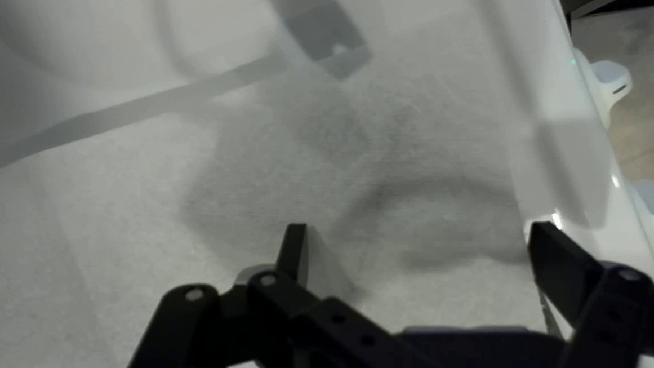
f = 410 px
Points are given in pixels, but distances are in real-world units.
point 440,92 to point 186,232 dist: 12.3 centimeters.
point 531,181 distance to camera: 16.1 centimeters.
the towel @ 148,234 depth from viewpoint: 18.6 centimeters.
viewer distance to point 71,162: 19.3 centimeters.
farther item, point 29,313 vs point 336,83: Point 29,313.
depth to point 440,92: 15.9 centimeters.
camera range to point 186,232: 18.4 centimeters.
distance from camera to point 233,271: 18.0 centimeters.
